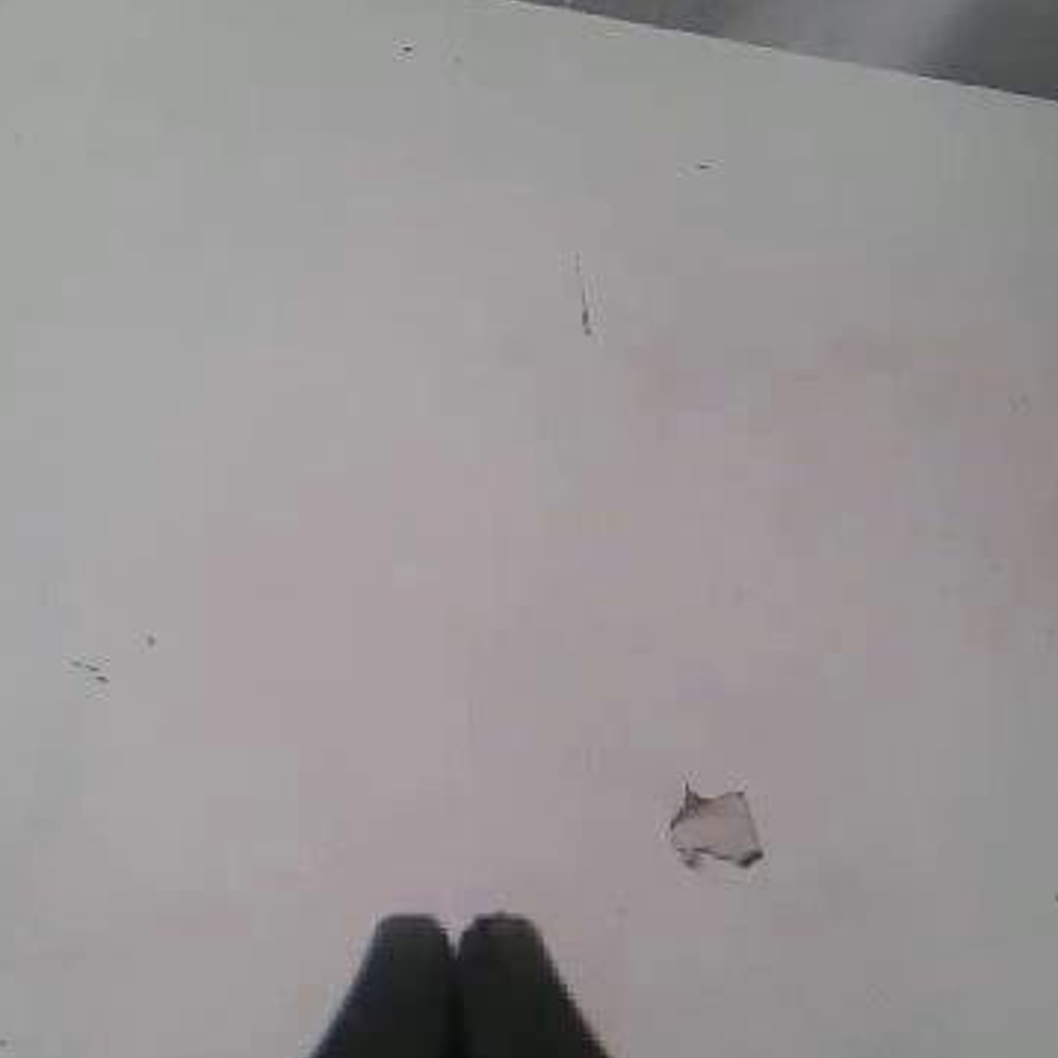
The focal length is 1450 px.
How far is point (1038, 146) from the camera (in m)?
0.646
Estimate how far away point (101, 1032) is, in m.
0.258
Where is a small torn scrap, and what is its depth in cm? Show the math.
Location: (713, 826)
Endpoints: (669, 827), (755, 827)
Apparent span = 755 - 669 = 86 px
Physical span ≈ 2.0 cm
Depth = focal length · physical span / apparent span = 1450 · 2.0 / 86 = 33.7 cm
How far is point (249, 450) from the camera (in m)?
0.388
